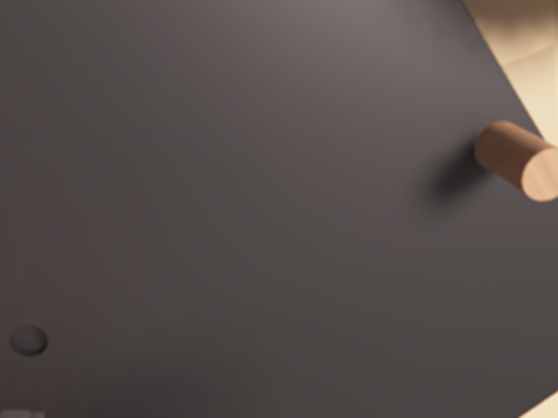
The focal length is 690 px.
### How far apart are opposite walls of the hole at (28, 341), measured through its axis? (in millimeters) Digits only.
11

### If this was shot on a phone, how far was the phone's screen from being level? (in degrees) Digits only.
24

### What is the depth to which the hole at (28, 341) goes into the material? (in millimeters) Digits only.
4

